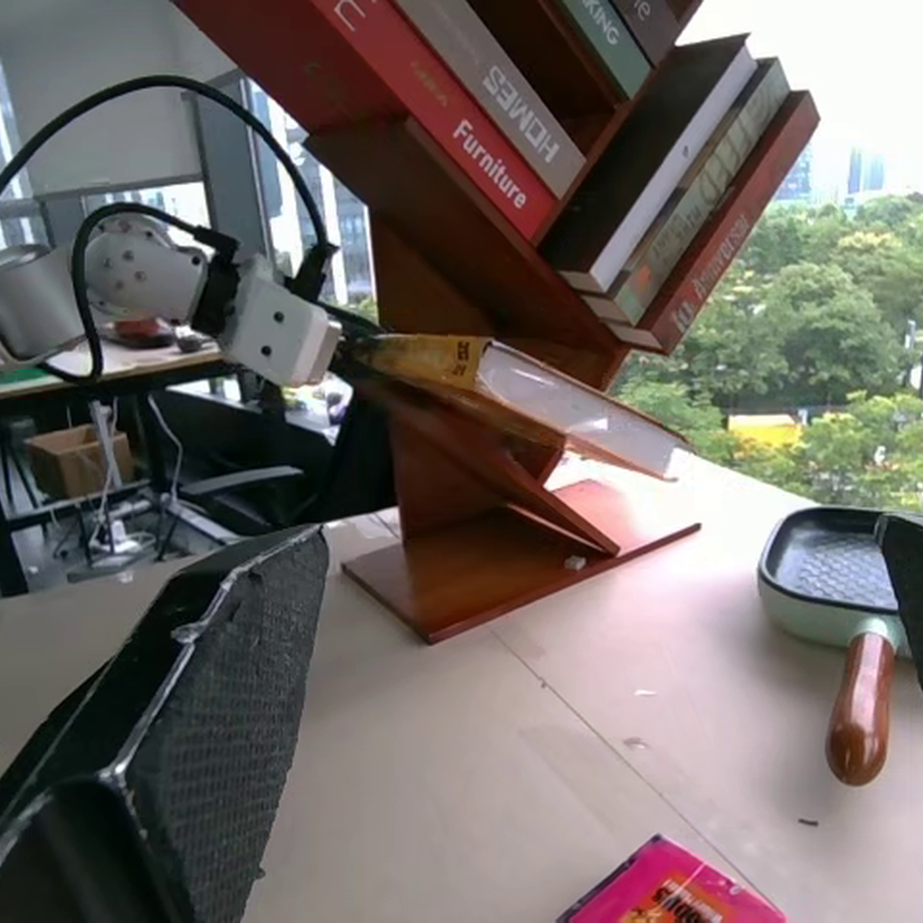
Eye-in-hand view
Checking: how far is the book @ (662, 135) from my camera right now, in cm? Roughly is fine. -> 50 cm
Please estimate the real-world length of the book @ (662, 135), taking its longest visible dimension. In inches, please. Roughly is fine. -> 8 in
